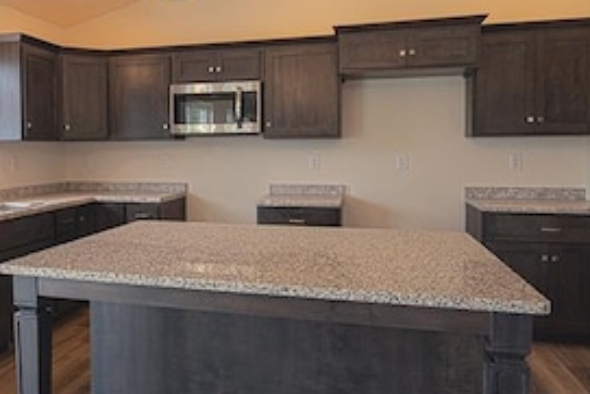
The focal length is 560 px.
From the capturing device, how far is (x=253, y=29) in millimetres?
4897

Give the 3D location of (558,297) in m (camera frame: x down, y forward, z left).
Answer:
(0.65, 4.06, -1.71)

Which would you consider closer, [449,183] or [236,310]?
[236,310]

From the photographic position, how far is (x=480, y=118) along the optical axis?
4.37m

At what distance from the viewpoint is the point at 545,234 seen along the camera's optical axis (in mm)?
4032

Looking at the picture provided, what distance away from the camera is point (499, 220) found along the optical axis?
4036mm

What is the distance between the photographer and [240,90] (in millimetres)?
4555

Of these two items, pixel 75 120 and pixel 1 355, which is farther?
pixel 75 120

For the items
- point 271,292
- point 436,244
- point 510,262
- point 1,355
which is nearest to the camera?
point 271,292

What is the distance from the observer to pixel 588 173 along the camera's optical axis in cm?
457

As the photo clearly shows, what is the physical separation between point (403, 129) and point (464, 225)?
90cm

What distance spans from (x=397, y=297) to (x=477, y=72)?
311cm

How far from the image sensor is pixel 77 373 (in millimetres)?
3264

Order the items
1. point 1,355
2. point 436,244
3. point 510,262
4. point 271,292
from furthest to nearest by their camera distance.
point 510,262, point 1,355, point 436,244, point 271,292

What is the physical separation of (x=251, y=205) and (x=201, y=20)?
5.68ft

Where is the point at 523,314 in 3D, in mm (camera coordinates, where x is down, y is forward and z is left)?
(307, 1610, -589)

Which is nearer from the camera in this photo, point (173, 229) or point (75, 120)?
point (173, 229)

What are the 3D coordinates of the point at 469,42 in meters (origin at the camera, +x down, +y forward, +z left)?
(-1.13, 4.22, -1.21)

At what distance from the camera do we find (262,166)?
494 centimetres

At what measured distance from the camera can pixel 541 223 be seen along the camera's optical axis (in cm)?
403

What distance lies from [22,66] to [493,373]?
380cm

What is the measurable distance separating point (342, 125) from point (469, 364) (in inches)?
110

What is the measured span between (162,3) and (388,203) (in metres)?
2.70
